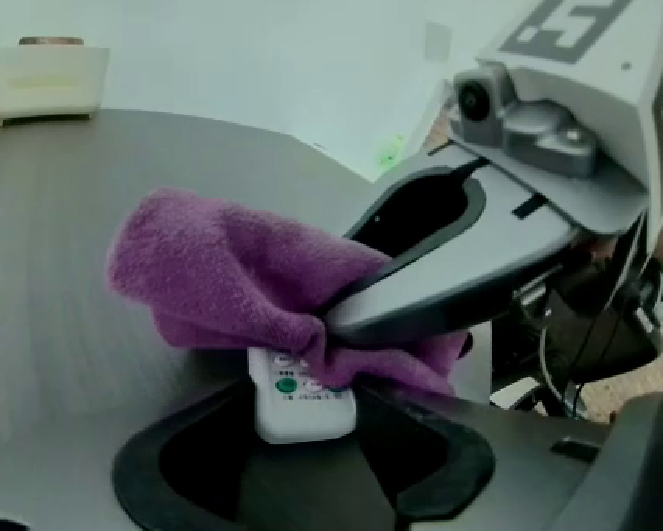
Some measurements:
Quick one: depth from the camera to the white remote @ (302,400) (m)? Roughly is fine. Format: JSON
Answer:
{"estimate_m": 0.07}
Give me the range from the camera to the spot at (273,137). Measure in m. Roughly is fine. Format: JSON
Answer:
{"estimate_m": 0.64}
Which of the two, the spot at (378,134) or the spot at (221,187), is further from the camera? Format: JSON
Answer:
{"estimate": "spot at (378,134)"}
